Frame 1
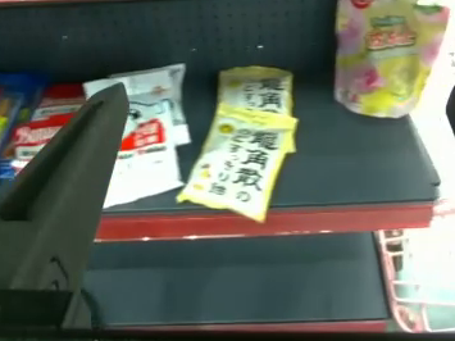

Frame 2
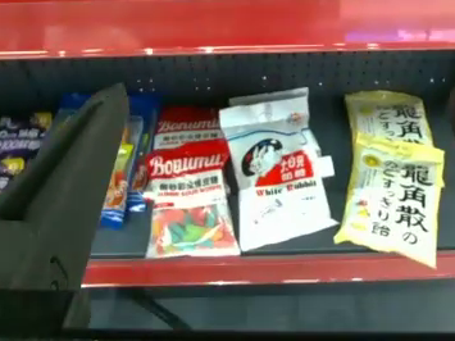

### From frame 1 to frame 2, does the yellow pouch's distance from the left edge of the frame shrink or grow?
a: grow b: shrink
a

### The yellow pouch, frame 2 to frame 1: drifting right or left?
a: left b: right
a

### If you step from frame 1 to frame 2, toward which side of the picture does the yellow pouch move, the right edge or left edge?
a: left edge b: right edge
b

